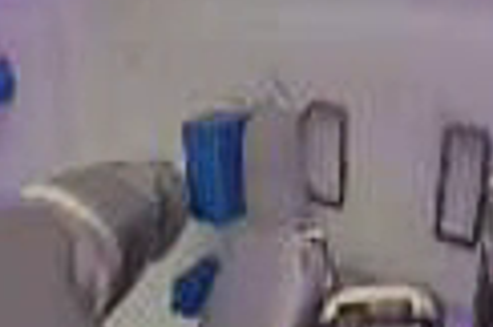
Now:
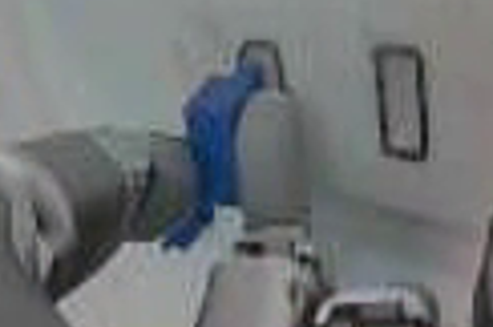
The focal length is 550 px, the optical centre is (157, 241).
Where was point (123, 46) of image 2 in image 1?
[175, 91]
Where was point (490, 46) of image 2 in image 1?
out of view
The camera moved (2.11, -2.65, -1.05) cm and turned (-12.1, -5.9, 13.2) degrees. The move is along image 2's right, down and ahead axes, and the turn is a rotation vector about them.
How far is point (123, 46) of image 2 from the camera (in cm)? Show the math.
Same point in image 1: (175, 91)
Lens distortion: too large to triangulate
Depth by eye ≈ 17.5 cm
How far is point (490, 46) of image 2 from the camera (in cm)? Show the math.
Same point in image 1: out of view, so can't triangulate
Depth by eye ≈ 9.6 cm
